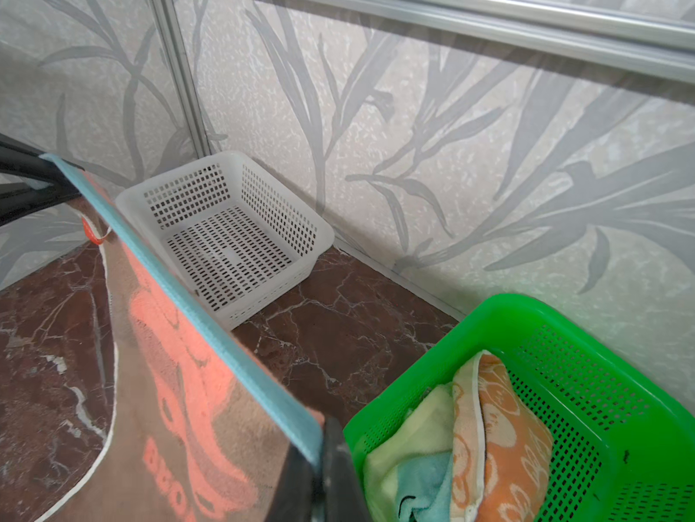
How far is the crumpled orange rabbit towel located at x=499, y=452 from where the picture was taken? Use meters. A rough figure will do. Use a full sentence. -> Along the camera's viewing axis, the crumpled orange rabbit towel located at x=499, y=452 is 0.32 meters out.
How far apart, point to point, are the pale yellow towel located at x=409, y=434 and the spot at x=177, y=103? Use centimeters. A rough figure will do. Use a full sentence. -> The direct distance between the pale yellow towel located at x=409, y=434 and the spot at x=177, y=103 works out to 80 centimeters.
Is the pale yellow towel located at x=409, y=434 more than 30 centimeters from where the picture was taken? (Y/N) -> Y.
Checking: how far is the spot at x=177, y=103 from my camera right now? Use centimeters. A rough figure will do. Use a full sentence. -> The spot at x=177, y=103 has a depth from the camera of 67 centimeters.
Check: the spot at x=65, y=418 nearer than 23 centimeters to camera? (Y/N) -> N.
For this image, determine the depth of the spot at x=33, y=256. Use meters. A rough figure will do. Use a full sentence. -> The camera is separated from the spot at x=33, y=256 by 0.55 meters.
